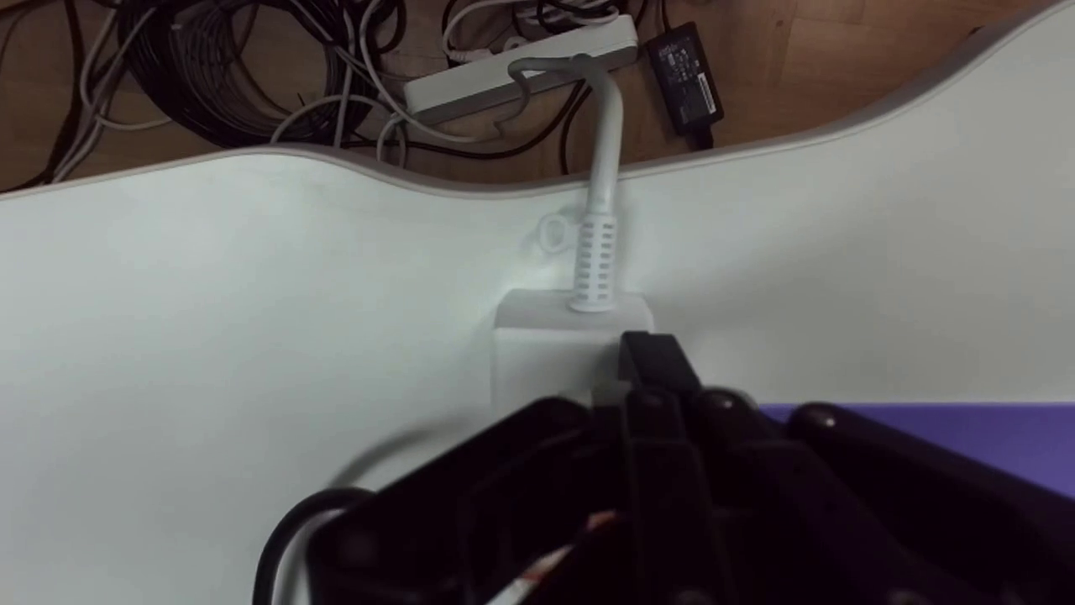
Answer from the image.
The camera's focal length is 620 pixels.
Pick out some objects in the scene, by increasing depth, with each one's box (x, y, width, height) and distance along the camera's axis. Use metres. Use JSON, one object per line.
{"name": "white power adapter", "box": [491, 290, 164, 124], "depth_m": 0.181}
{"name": "white cable", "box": [508, 55, 115, 258], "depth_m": 0.191}
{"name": "purple mat", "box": [762, 404, 313, 93], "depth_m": 0.230}
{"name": "white power strip", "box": [403, 14, 235, 110], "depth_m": 0.839}
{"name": "black power adapter", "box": [645, 22, 79, 127], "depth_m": 0.857}
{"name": "black cable coil", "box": [117, 0, 289, 148], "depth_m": 0.884}

